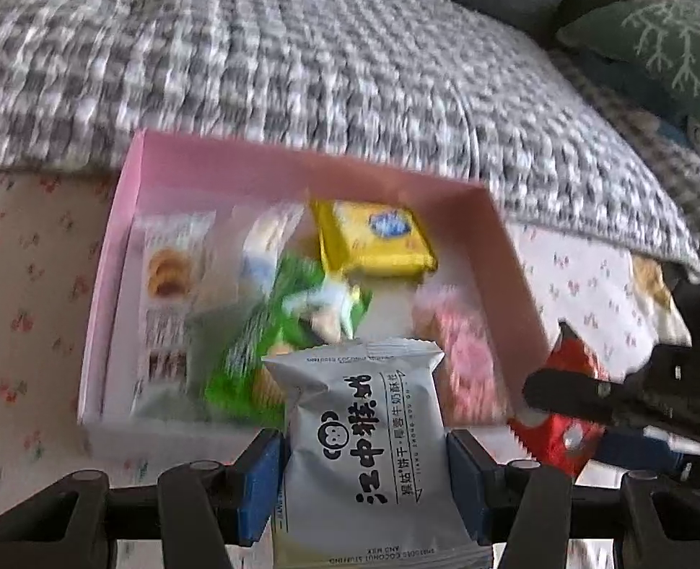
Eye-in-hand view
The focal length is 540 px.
[request] Depth to pixel <342, 268>, please. [cm] Reply in plain English.
[reply] In this image, the depth of pixel <342, 268> is roughly 31.4 centimeters.
[request] Does pixel <161, 196> lie farther from the camera than pixel <452, 136>? True or false?
[reply] False.
[request] Depth of pixel <351, 255> from the viewer? [cm] Reply in plain English.
[reply] The picture puts pixel <351, 255> at a depth of 31.7 centimeters.
[request] Which would the camera see as farther away: pixel <582, 156> or pixel <677, 113>? Reply in plain English.
[reply] Between pixel <582, 156> and pixel <677, 113>, the greater distance from the camera belongs to pixel <677, 113>.
[request] Can you estimate how far pixel <342, 268> is from pixel <452, 136>? [cm] Reply in plain English.
[reply] The Euclidean distance from pixel <452, 136> to pixel <342, 268> measures 17.5 centimeters.
